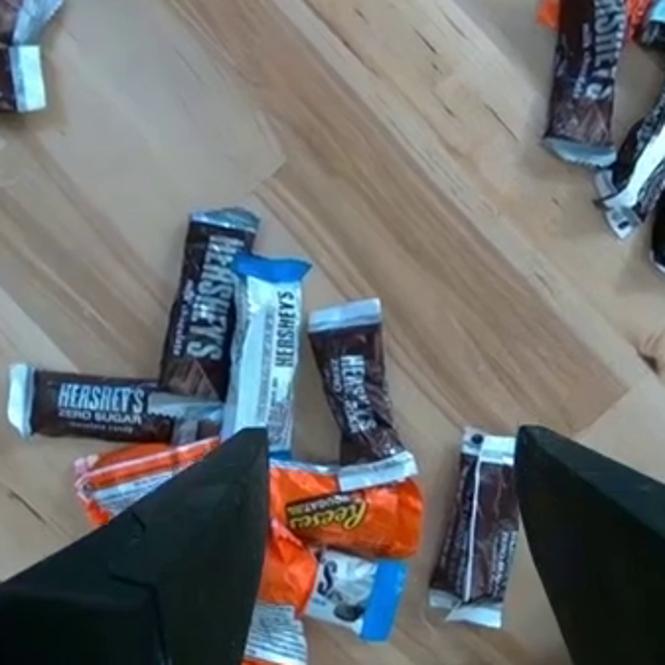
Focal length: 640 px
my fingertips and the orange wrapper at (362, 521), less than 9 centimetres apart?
no
